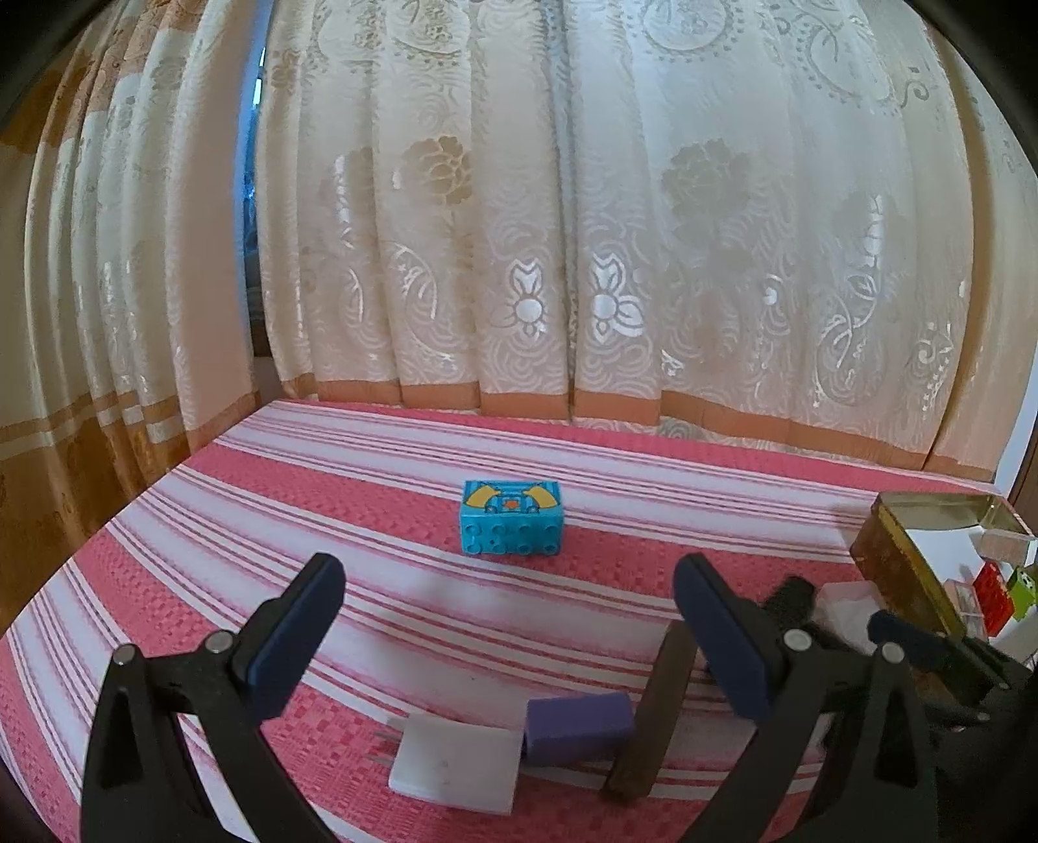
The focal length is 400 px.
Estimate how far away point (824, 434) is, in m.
0.347
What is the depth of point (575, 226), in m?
0.303
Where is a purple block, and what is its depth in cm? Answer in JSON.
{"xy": [579, 720], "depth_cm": 11.6}
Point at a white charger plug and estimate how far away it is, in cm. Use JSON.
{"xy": [453, 769], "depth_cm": 11.0}
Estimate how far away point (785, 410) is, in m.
0.344
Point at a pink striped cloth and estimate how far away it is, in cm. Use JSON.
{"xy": [324, 505], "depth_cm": 28.7}
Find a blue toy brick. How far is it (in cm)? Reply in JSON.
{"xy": [511, 518], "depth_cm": 23.5}
